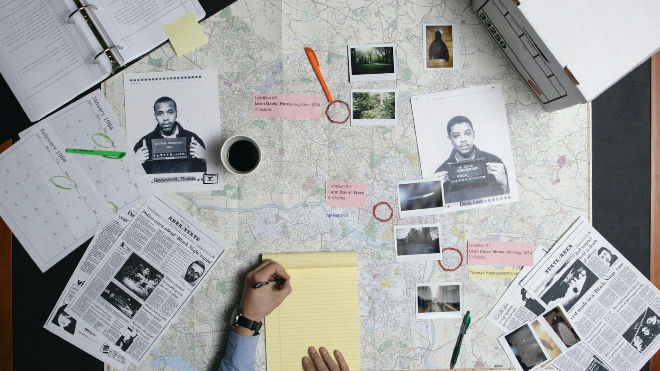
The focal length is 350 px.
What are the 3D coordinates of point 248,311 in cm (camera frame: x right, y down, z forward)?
(-20, 31, 86)

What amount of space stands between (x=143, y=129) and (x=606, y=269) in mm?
1287

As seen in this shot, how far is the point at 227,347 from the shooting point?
2.93 feet

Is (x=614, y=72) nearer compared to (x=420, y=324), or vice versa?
(x=614, y=72)

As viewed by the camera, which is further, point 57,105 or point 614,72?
point 57,105

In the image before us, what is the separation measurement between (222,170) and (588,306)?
104 centimetres

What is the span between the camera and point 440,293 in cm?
92

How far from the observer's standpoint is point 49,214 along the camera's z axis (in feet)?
3.02

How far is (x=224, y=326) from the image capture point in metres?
0.91

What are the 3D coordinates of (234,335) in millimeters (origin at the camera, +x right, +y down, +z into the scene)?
(-238, 373, 864)

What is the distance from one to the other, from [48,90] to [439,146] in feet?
3.43

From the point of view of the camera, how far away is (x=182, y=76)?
91cm

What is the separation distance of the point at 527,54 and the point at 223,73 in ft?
2.50

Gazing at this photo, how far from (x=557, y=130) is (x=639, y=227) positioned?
1.21ft

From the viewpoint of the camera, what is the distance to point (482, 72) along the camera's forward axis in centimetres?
92

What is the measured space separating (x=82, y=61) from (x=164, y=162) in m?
0.34

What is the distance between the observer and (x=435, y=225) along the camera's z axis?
92 centimetres

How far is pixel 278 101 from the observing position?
3.00 ft

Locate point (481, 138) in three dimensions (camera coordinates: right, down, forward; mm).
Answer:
(403, -126, 922)

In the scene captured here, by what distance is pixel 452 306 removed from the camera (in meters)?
0.92
